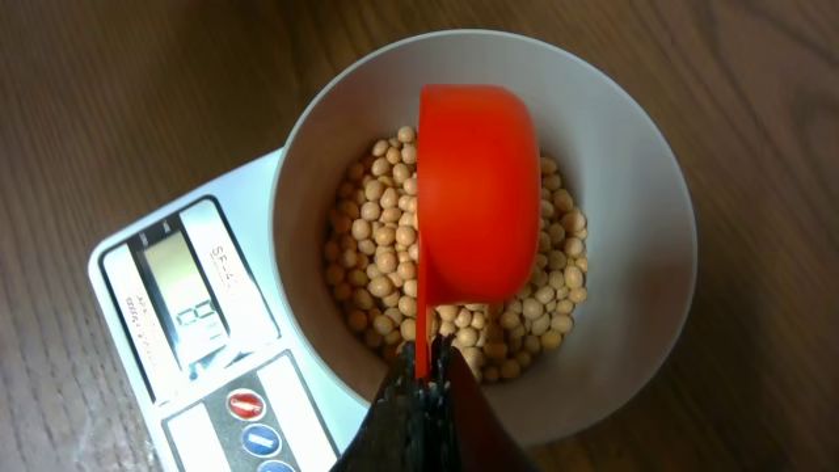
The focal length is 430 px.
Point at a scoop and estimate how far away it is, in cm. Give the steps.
Location: (476, 144)
Edge pixels: (418, 231), (537, 231)
Apparent size = 537 - 418 = 119 px
Actual size ≈ 2.9 cm
Distance from the camera = focal length * actual size / apparent size = 430 * 2.9 / 119 = 10.5 cm
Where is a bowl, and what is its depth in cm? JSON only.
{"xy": [601, 138], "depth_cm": 13.8}
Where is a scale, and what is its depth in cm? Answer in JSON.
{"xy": [249, 408], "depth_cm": 16.1}
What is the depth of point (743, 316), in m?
0.202
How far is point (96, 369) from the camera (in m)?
0.178
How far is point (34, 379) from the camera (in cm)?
17.5
